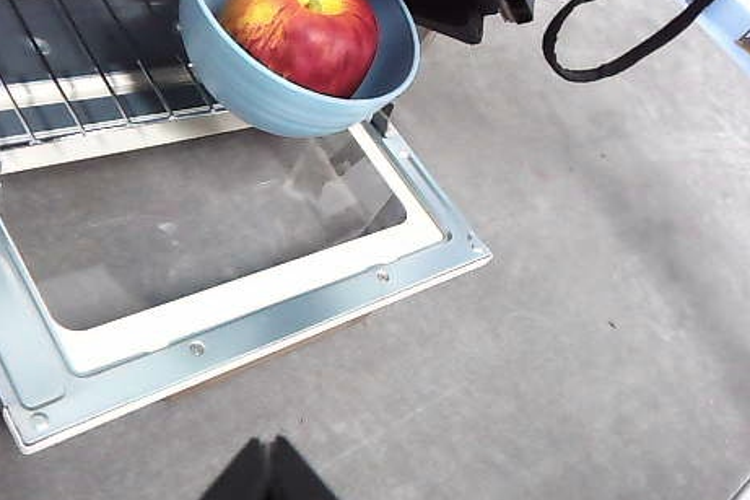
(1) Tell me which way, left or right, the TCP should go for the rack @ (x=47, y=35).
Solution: Left
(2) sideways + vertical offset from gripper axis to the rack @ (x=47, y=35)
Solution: 12.4 cm to the left; 5.4 cm up
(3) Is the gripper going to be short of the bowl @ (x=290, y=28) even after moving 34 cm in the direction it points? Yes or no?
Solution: No
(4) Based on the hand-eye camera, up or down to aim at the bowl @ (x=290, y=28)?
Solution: Up
